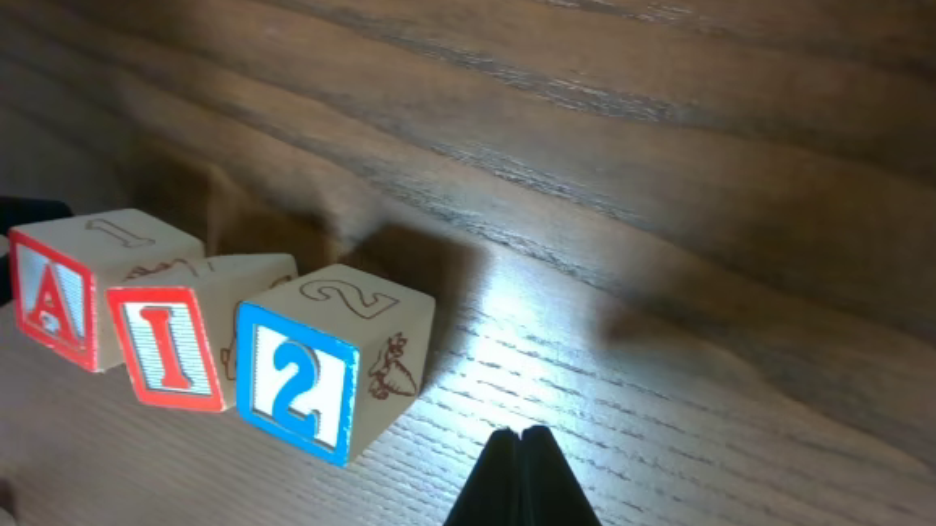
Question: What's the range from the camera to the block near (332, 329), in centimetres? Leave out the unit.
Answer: 10.0

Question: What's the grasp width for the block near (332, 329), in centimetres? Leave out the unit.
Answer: 4.1

